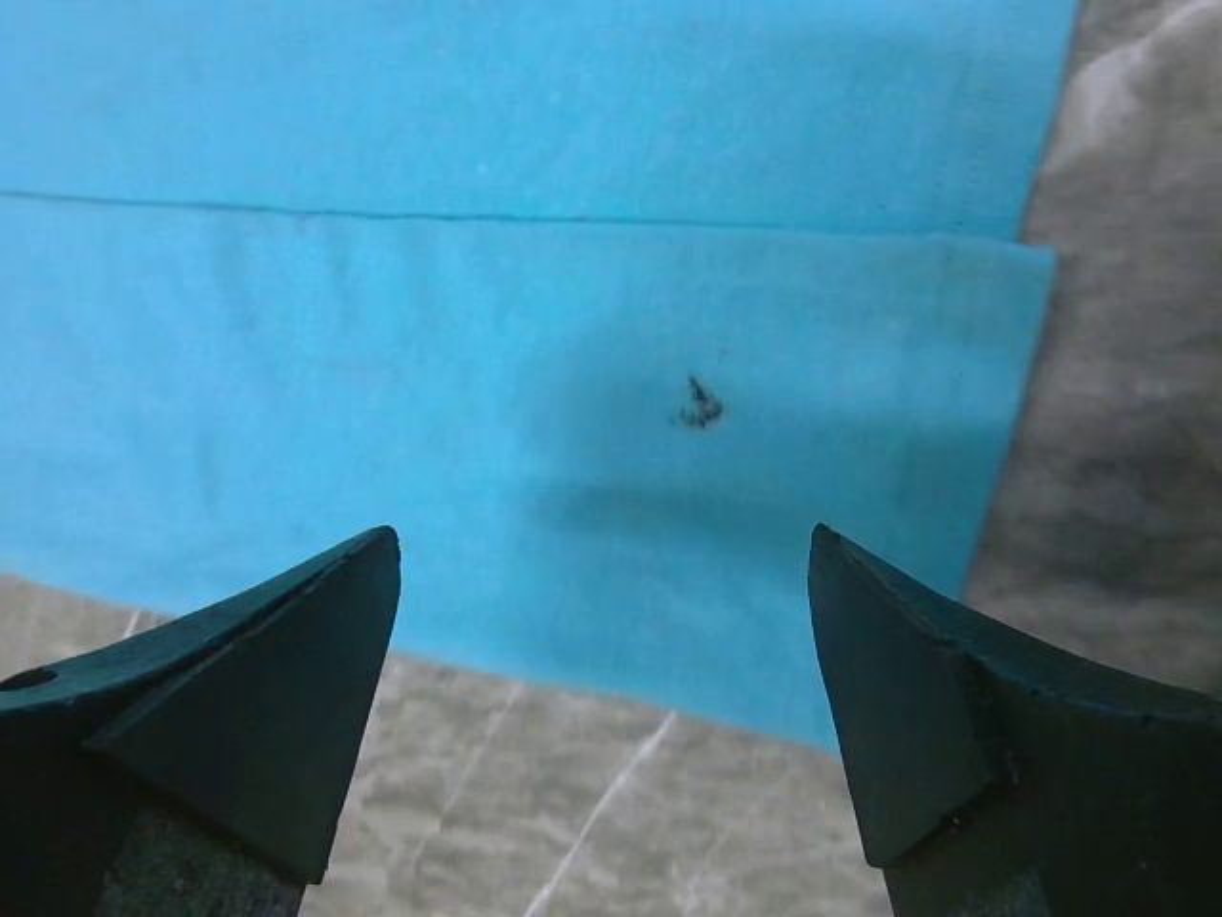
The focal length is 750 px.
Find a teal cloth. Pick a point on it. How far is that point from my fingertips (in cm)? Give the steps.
Where the fingertips would meet: pixel (599, 547), depth ≈ 14.9 cm
Teal cloth: pixel (239, 390), depth ≈ 20.4 cm
Forward = object depth − fingertip depth = 20.4 − 14.9 = 5.5 cm
Right of the fingertips ≈ -10.0 cm
Down from the fingertips ≈ -3.6 cm
Total distance = √(forward² + right² + down²) = √(5.5² + (-10.0)² + (-3.6)²) = 12.0 cm
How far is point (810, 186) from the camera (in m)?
0.160
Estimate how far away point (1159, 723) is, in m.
0.050
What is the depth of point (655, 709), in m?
0.207
